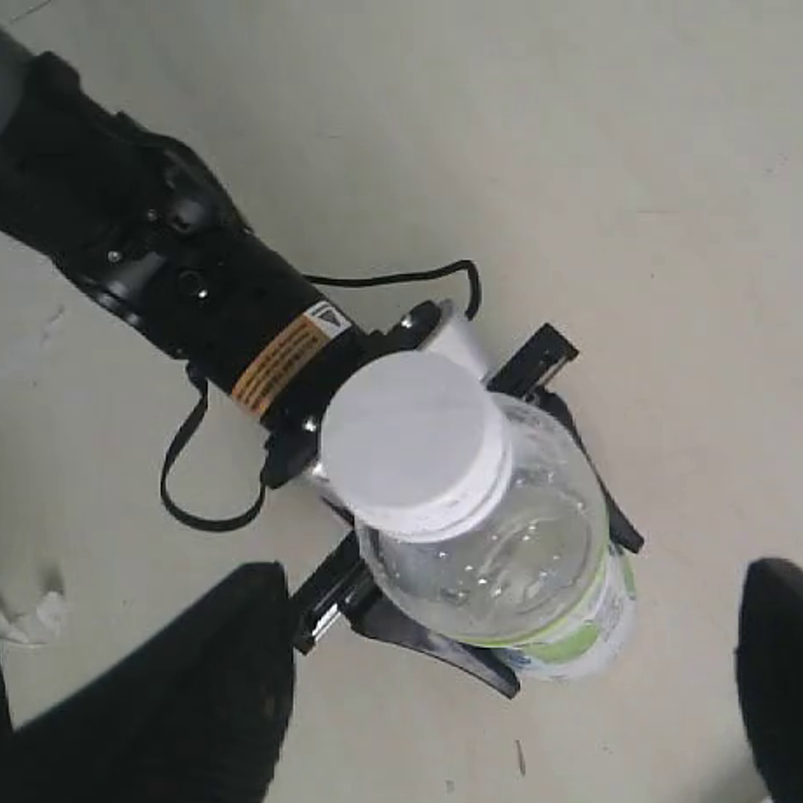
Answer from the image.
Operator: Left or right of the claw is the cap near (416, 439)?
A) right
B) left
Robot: B
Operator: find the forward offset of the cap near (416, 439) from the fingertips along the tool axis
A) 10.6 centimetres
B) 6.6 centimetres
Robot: B
